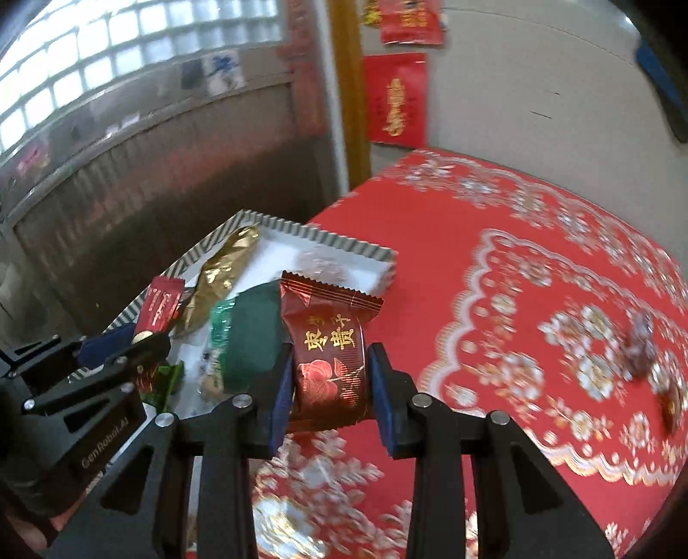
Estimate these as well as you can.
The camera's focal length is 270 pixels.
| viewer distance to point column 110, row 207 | 29.3 cm |
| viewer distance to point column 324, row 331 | 11.1 cm |
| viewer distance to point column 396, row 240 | 32.1 cm |
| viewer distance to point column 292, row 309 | 11.9 cm |
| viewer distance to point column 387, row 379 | 8.6 cm |
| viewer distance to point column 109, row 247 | 31.4 cm |
